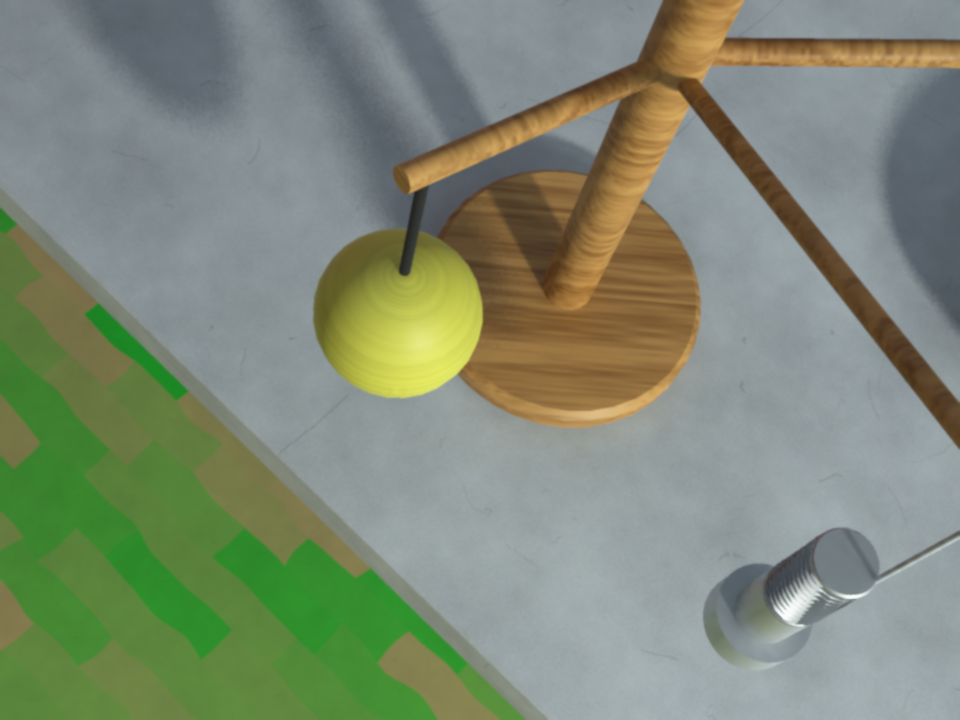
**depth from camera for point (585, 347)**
Depth: 528 millimeters.

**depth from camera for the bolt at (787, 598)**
Depth: 364 millimeters.

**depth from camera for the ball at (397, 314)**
Depth: 406 millimeters.

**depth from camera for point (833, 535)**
Depth: 346 millimeters.

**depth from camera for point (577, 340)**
Depth: 529 millimeters.

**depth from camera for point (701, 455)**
Depth: 532 millimeters.

